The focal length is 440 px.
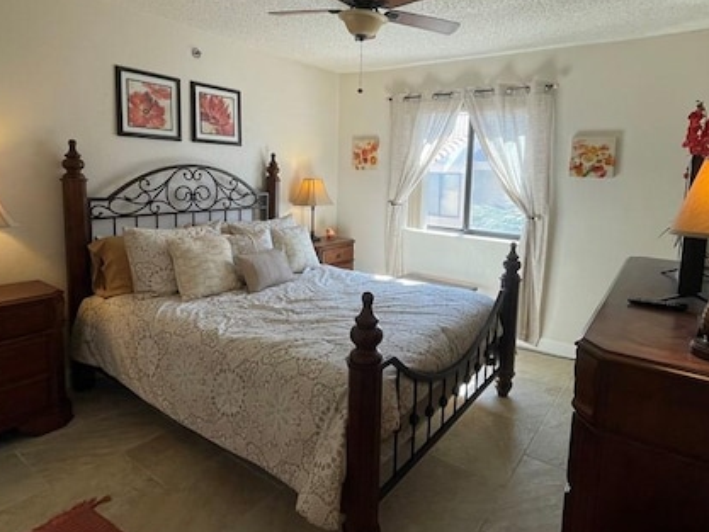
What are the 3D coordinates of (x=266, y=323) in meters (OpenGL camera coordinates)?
(-0.44, -0.28, -2.37)

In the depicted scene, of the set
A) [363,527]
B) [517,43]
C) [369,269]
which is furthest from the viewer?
[369,269]

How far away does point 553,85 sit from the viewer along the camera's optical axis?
3.34 m

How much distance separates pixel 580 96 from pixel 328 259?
2601 mm

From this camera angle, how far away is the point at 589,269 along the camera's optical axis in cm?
346

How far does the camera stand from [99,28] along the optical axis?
2.84 meters

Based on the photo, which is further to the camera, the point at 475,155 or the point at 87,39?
the point at 475,155

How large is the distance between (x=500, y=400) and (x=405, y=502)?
115cm

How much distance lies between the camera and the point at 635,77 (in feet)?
9.93

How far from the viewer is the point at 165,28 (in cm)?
313

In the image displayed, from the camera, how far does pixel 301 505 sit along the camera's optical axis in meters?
1.77

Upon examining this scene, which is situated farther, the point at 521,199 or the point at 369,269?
the point at 369,269

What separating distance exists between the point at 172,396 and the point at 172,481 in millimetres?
382

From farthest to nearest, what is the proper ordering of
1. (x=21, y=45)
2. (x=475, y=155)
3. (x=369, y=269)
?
(x=369, y=269) → (x=475, y=155) → (x=21, y=45)

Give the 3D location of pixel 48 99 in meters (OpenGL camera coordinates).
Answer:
(-1.83, 1.02, -2.72)

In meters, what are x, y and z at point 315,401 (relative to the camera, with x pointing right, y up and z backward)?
(-0.14, -0.52, -1.81)

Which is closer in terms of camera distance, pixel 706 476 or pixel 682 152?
pixel 706 476

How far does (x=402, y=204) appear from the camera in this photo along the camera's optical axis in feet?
14.4

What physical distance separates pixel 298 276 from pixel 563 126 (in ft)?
7.88

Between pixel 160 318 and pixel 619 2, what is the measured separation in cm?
320

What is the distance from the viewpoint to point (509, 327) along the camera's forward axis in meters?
2.99

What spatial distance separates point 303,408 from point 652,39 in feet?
11.1

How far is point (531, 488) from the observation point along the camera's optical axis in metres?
2.22
